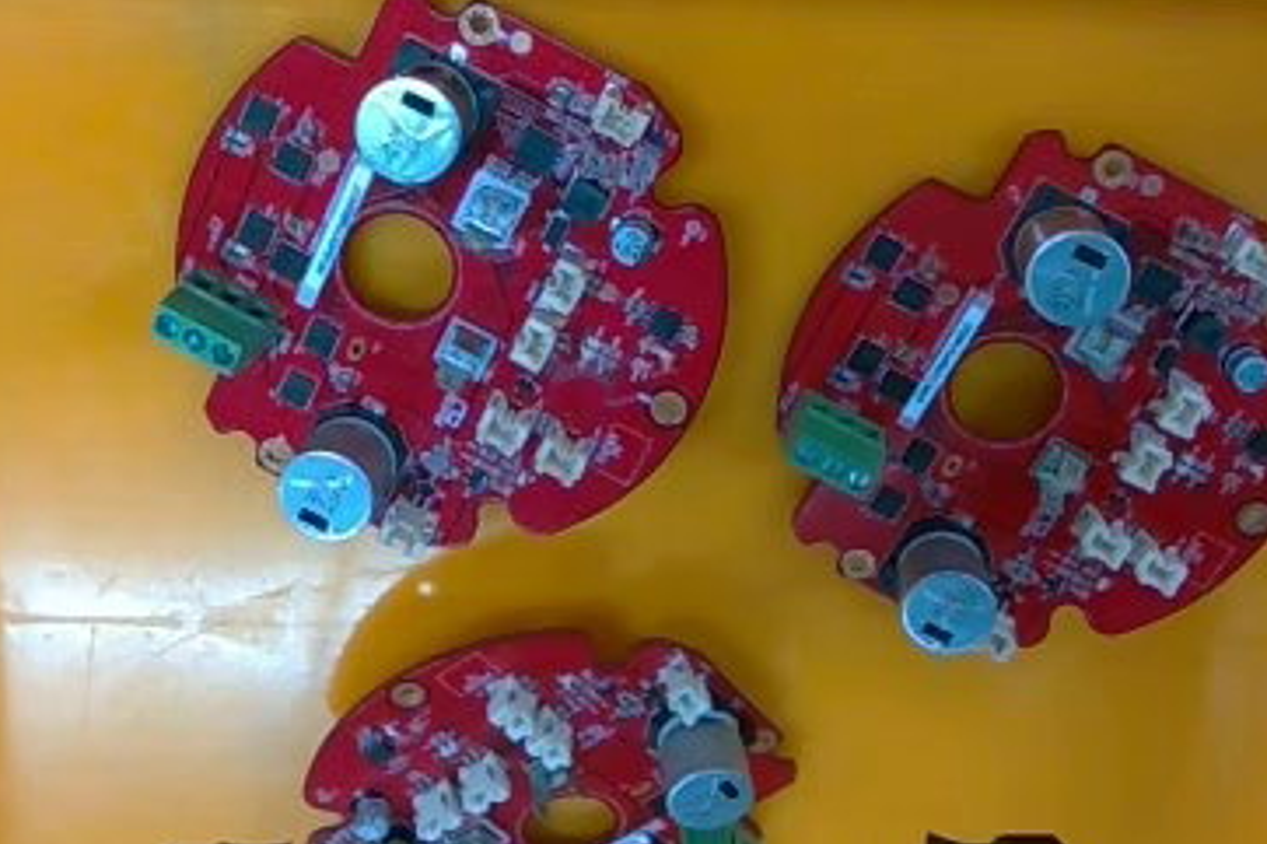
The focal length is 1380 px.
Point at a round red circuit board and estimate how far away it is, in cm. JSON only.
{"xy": [568, 334], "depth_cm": 22.6}
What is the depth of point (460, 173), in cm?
21.9
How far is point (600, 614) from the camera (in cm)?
26.1
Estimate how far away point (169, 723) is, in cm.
26.9
